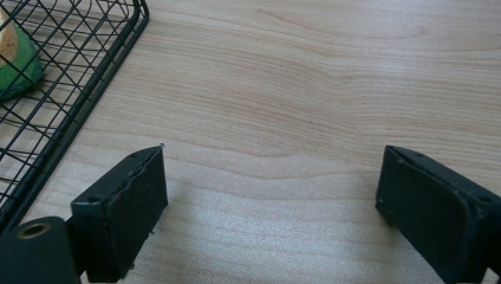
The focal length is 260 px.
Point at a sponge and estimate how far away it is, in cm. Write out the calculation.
Pixel: (18, 50)
Endpoints: (21, 30), (21, 92)
Span in pixels = 92 − 30 = 62 px
Actual span ≈ 3.0 cm
Distance = focal length × actual span ÷ span in pixels = 260 × 3.0 ÷ 62 = 12.6 cm
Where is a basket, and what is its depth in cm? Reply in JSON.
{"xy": [84, 60], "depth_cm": 14.1}
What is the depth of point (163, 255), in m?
0.09
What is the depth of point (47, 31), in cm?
15.5
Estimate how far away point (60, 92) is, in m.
0.13
